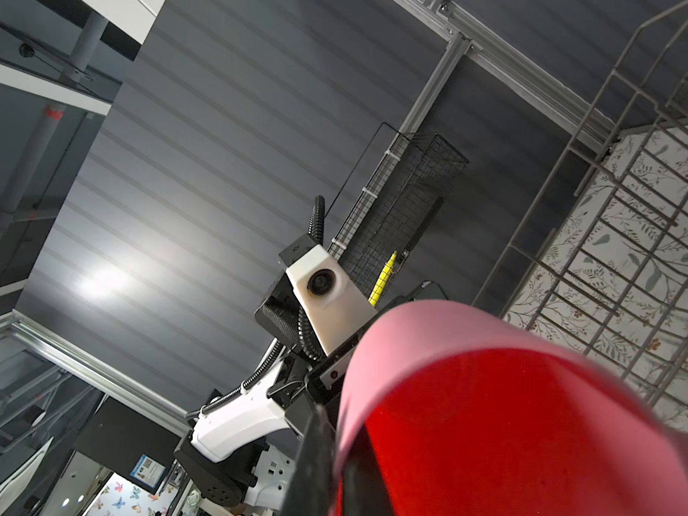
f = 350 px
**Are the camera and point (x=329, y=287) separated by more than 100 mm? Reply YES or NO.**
YES

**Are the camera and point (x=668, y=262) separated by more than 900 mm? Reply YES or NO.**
NO

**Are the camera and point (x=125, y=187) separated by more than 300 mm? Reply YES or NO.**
YES

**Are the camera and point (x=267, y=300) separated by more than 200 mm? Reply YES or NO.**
YES

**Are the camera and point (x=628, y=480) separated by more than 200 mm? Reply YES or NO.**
NO

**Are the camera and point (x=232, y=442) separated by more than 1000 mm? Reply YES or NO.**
NO

